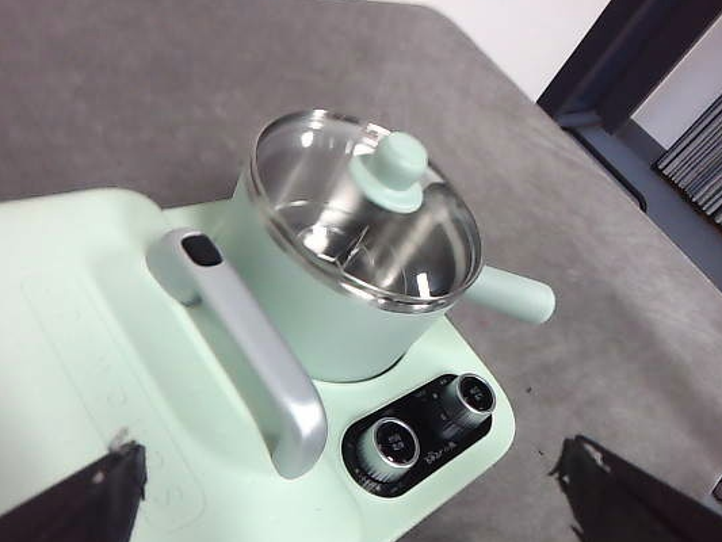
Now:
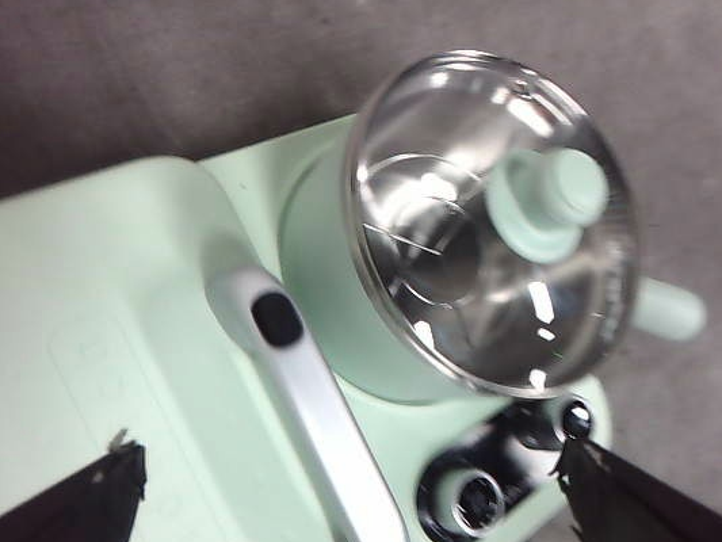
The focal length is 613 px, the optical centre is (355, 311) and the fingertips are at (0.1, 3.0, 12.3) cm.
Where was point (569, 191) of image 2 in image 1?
[401, 153]
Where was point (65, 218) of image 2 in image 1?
[40, 218]
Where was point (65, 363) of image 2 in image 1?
[34, 299]
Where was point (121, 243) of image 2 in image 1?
[81, 232]
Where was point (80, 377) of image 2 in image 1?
[46, 308]
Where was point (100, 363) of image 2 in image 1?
[62, 301]
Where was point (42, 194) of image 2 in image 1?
[22, 202]
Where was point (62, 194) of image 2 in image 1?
[38, 203]
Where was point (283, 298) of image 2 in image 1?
[207, 239]
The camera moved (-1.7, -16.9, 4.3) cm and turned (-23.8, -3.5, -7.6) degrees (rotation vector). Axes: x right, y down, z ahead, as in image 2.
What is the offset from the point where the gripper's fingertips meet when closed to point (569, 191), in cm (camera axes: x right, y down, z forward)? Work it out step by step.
Same point in image 1: (401, 153)
Lens distortion: small
Without the rotation = (401, 153) rotated by (23.8, 3.5, 7.6) degrees = (500, -161)
Shift in y = -161 - 191 = -352 px
Pixels from centre = -161 - 311 = -472 px
Depth = (focal length × move down - pixels from centre × move ahead) / shift = (613 × (-16.9) - (-472) × 4.3) / (-352) = (-10359.7 - (-2029.6)) / (-352) = -8330.1 / (-352) = 23.7 cm
Right of the camera = (x - centre x) × depth / focal length = (569 - 355) × 23.7 / 613 = 8.3 cm
Down from the camera = (y - centre y) × depth / focal length = (191 - 311) × 23.7 / 613 = -4.6 cm
From the fingertips = (right, down, depth) - fingertips = (8.3, -4.6, 23.7) - (0.1, 3.0, 12.3) = (8.2, -7.6, 11.4) cm
If I closed now, would that point be between the fingertips? no
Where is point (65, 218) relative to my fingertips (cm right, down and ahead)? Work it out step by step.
Same point in image 1: (40, 218)
Lens distortion: small
Without the rotation = (40, 218) rotated by (23.8, 3.5, 7.6) degrees = (69, -118)
Shift in y = -118 - 218 = -336 px
Pixels from centre = -118 - 311 = -429 px
Depth = (focal length × move down - pixels from centre × move ahead) / shift = (613 × (-16.9) - (-429) × 4.3) / (-336) = (-10359.7 - (-1844.7)) / (-336) = -8515 / (-336) = 25.3 cm
Right of the camera = (x - centre x) × depth / focal length = (65 - 355) × 25.3 / 613 = -12.0 cm
Down from the camera = (y - centre y) × depth / focal length = (218 - 311) × 25.3 / 613 = -3.8 cm
From the fingertips = (right, down, depth) - fingertips = (-12.0, -3.8, 25.3) - (0.1, 3.0, 12.3) = (-12.1, -6.8, 13.0) cm
If I closed now, would that point be between the fingertips? no
